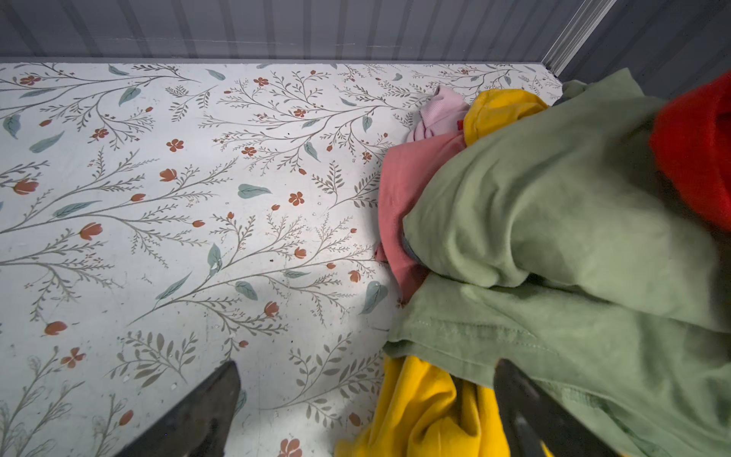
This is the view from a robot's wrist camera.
Relative to the jaws and in their own frame, the pink cloth @ (445, 110) is 10.3 centimeters right, 6.8 centimeters up and 28.3 centimeters forward.
The left-right offset of the green cloth @ (577, 284) with respect to the end effector is 11.6 centimeters right.
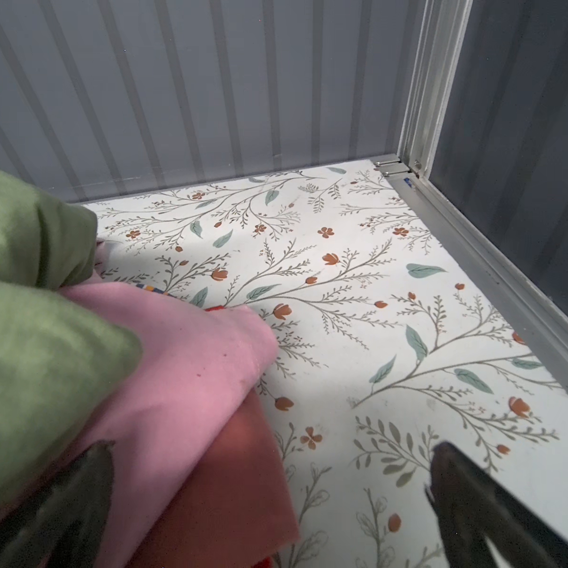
The left-right offset of the pink cloth @ (164, 415) with respect to the end effector is 3.8 centimeters left.
